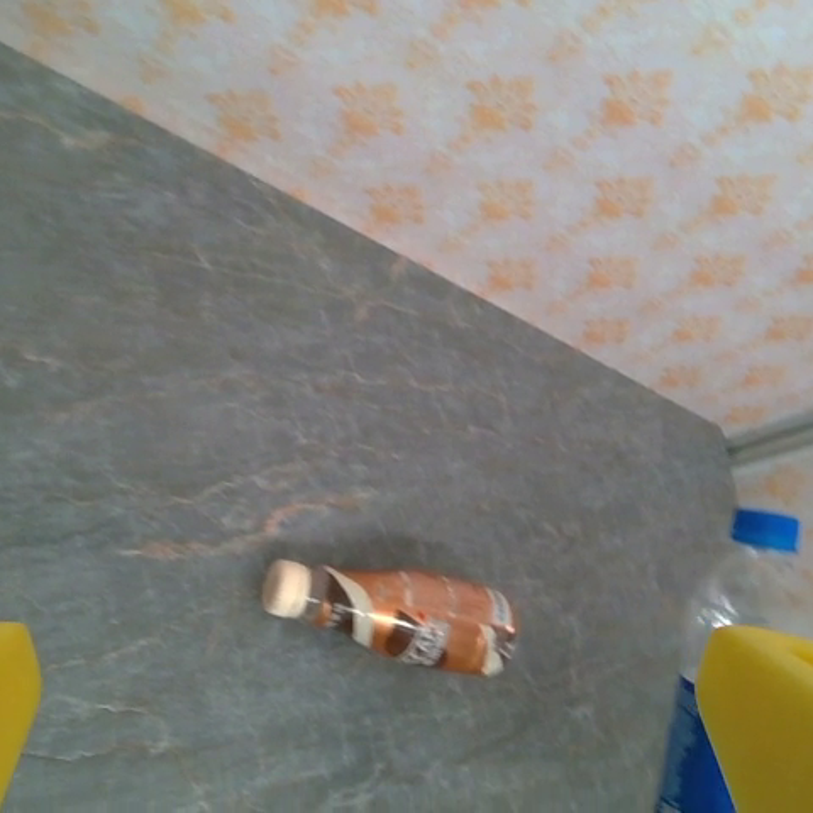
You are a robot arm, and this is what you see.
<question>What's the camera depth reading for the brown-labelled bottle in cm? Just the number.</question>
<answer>40.5</answer>
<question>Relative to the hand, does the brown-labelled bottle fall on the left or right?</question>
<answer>right</answer>
